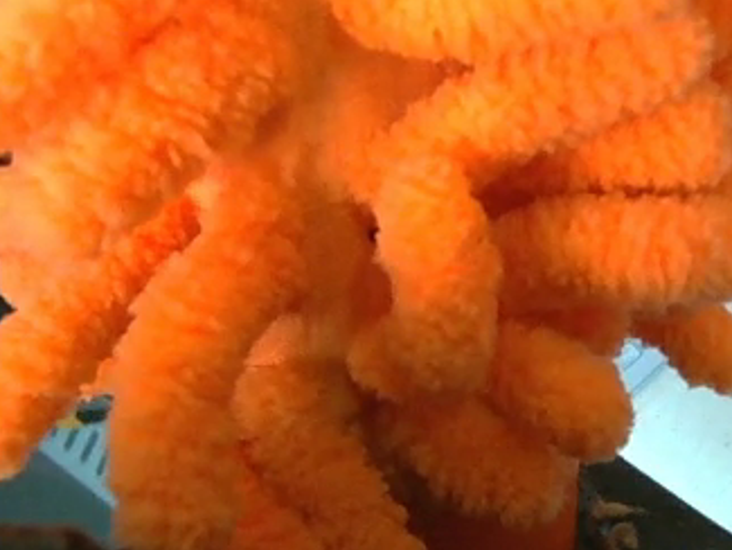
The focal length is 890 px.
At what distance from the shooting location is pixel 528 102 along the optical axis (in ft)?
0.22

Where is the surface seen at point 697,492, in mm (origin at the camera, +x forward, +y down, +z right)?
(350, 89, 136)

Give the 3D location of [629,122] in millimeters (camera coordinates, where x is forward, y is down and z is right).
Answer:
(69, -12, 21)

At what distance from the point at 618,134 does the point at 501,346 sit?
0.066 feet

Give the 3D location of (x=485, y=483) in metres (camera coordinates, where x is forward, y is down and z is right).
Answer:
(0.073, 0.017, 0.010)

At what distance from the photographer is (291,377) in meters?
0.07

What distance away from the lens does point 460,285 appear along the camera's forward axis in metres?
0.07

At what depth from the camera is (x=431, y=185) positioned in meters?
0.07

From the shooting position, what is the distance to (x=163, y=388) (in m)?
0.07

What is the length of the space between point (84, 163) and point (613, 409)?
0.147 ft

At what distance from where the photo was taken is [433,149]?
7.0cm

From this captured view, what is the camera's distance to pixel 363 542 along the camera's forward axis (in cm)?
7.1

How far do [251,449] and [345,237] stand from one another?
0.062ft

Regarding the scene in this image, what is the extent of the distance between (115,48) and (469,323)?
32 millimetres

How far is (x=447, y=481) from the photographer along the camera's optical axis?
7.3 centimetres

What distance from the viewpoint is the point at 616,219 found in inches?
2.80
